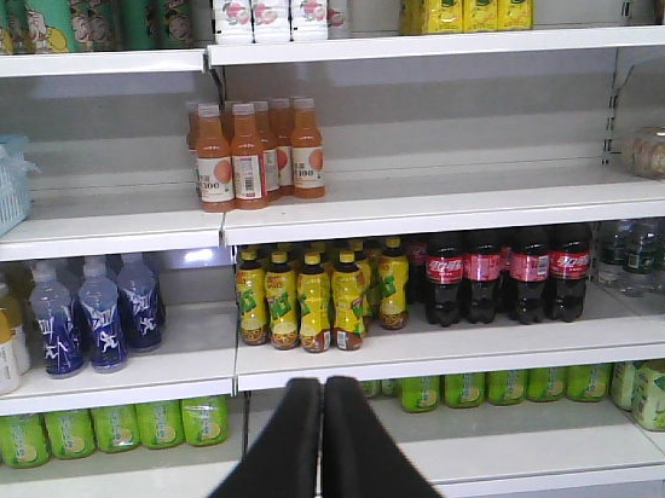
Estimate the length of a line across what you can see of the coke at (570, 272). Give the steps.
Real span ≈ 7.5 cm
Edges: (550, 270), (586, 274)
Span in the image = √((586 - 550)² + (274 - 270)²) = 36 px
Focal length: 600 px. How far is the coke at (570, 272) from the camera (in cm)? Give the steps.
Depth = focal length × real span / span in the image = 600 × 7.5 / 36 = 125.0 cm
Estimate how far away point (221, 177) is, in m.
1.130
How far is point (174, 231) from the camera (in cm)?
104.7
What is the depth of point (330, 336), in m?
1.242
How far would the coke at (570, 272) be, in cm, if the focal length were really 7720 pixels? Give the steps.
Depth = focal length × real span / span in the image = 7720 × 7.5 / 36 = 1608.3 cm
